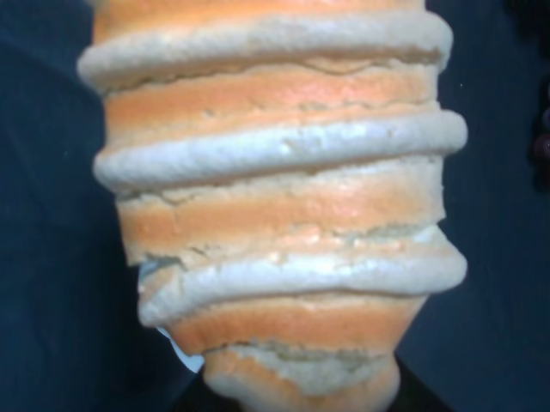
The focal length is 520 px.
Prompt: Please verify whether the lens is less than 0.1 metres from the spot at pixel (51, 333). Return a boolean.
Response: false

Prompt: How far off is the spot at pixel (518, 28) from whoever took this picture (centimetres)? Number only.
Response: 35.5

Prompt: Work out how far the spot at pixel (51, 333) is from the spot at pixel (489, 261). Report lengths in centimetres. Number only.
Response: 29.9

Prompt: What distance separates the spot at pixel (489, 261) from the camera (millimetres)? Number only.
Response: 382

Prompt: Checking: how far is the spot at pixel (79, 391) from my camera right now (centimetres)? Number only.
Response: 31.3

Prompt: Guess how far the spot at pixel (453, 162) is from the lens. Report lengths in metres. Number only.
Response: 0.359

